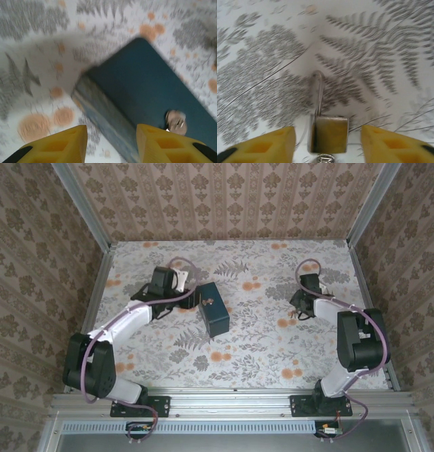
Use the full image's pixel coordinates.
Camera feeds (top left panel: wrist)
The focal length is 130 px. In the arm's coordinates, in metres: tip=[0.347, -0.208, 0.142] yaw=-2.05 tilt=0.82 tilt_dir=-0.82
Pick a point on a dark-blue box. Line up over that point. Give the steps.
Dark-blue box: pixel (142, 85)
Spot straight below the gripper: (84, 126)
Error right in the picture ≈ 0.029 m
Error up in the picture ≈ 0.037 m
Picture right, in the arm's axes = (cos(yaw), sin(yaw)) = (cos(-2.05), sin(-2.05)) = (-0.461, -0.887)
Picture up, in the arm's axes = (-sin(yaw), cos(yaw)) = (0.887, -0.461)
Move = error right · picture right + error up · picture up = 0.029 · (-0.461, -0.887) + 0.037 · (0.887, -0.461) = (0.019, -0.043) m
Goal = tip + move = (0.347, -0.208) + (0.019, -0.043) = (0.366, -0.251) m
Distance to move = √(0.019² + (-0.043)²) = 0.047 m
Already lined up (within 0.02 m)? 0.047 ≥ 0.02, so no
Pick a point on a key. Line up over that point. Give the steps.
Key: pixel (176, 121)
Spot straight below the gripper: (84, 126)
Error right in the picture ≈ 0.059 m
Error up in the picture ≈ 0.006 m
Picture right, in the arm's axes = (cos(yaw), sin(yaw)) = (cos(-2.05), sin(-2.05)) = (-0.461, -0.887)
Picture up, in the arm's axes = (-sin(yaw), cos(yaw)) = (0.887, -0.461)
Move = error right · picture right + error up · picture up = 0.059 · (-0.461, -0.887) + 0.006 · (0.887, -0.461) = (-0.022, -0.055) m
Goal = tip + move = (0.347, -0.208) + (-0.022, -0.055) = (0.325, -0.263) m
Distance to move = √((-0.022)² + (-0.055)²) = 0.059 m
Already lined up (within 0.02 m)? 0.059 ≥ 0.02, so no
